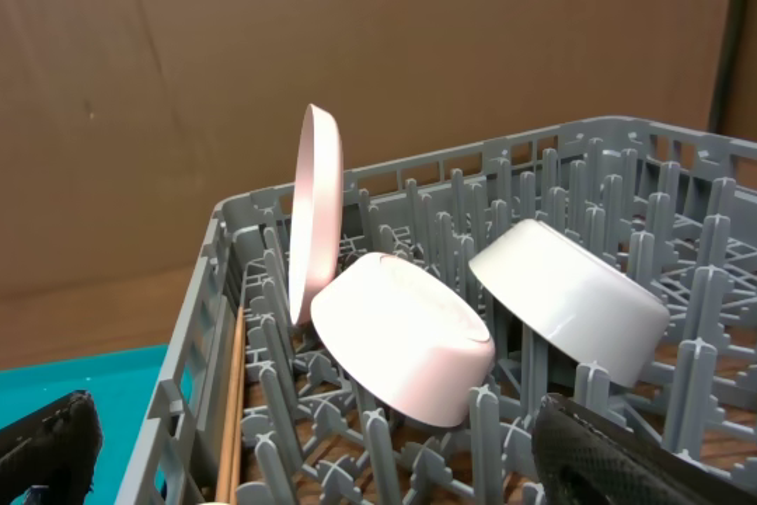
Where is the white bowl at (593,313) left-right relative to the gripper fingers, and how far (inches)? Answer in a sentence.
The lateral move that lines the hand up with the white bowl at (593,313) is 5.7 inches to the right.

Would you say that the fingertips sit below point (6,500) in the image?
No.

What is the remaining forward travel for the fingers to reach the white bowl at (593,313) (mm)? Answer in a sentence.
Depth-wise, along the approach, the white bowl at (593,313) lies in front of the fingers by 130 millimetres.

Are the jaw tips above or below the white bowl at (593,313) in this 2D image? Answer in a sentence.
In the 2D image, the jaw tips are below the white bowl at (593,313).

